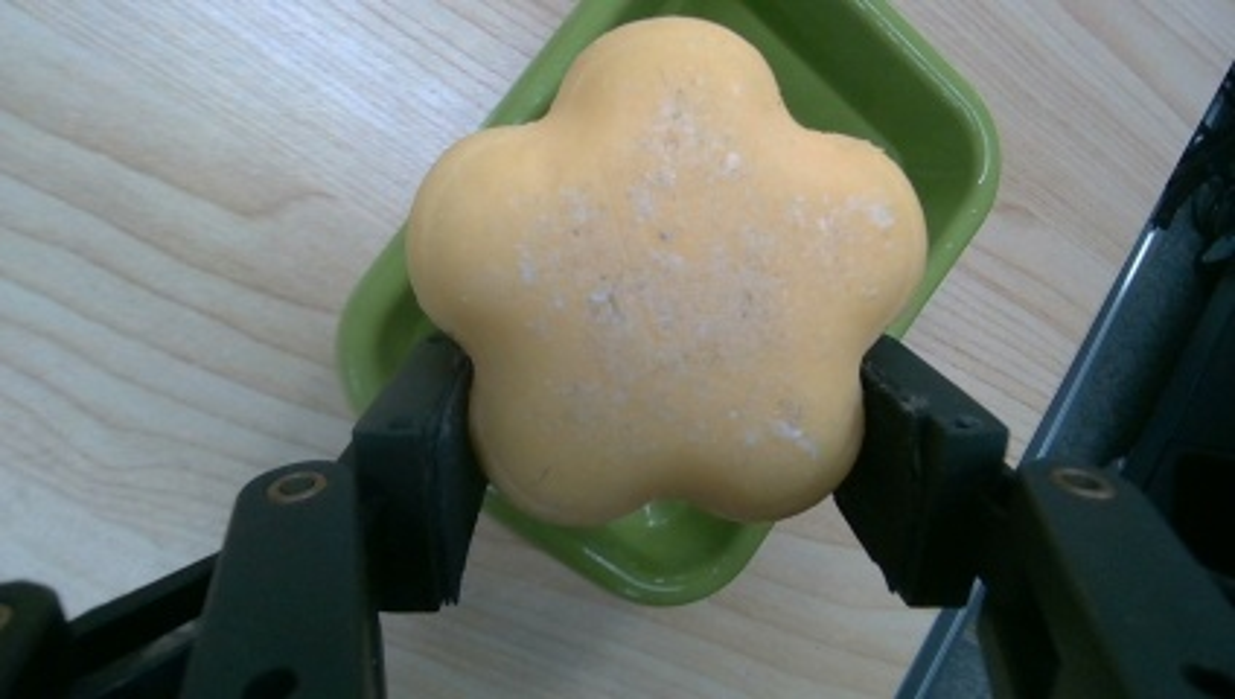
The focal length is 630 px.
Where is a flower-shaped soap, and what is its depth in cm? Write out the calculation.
Location: (665, 243)
Opposite edges: (477, 440), (873, 149)
Span in the image = sqrt((873 - 477)^2 + (440 - 149)^2) = 491 px
True span ≈ 6.3 cm
Distance from the camera = focal length * true span / span in the image = 630 * 6.3 / 491 = 8.1 cm
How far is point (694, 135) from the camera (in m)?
0.073
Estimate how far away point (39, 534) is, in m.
0.136
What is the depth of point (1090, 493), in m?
0.067
